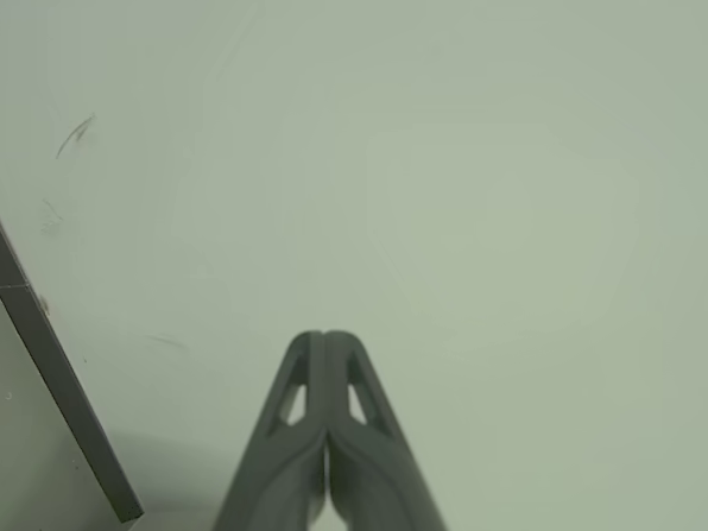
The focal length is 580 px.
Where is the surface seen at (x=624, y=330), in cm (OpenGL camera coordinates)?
(27.8, -6.7, -60.2)

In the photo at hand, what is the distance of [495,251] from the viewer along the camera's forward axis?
572 mm

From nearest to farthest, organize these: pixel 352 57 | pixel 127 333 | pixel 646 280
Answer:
1. pixel 352 57
2. pixel 646 280
3. pixel 127 333

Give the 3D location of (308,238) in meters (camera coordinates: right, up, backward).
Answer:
(-0.045, 0.027, -0.583)

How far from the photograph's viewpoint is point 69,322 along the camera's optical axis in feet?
2.184

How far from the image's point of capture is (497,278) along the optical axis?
587 mm

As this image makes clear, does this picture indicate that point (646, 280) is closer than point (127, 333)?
Yes

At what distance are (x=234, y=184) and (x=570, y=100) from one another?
31.1 cm

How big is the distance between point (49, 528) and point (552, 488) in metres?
0.625

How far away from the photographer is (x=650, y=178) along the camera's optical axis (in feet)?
1.703

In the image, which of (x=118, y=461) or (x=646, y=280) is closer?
(x=646, y=280)

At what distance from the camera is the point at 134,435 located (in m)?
0.754

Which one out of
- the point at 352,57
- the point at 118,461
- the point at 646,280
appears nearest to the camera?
the point at 352,57

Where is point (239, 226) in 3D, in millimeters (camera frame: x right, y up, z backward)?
(-114, 39, -583)

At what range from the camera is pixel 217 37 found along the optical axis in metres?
0.492

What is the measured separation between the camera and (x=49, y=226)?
1.974ft

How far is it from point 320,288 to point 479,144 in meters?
0.217

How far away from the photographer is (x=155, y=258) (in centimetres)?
61.1

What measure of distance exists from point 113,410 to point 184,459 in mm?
116

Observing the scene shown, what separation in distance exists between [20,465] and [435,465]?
19.50 inches

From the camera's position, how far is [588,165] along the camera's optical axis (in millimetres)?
519

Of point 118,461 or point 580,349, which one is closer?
point 580,349

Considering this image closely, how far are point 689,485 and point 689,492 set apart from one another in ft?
0.043
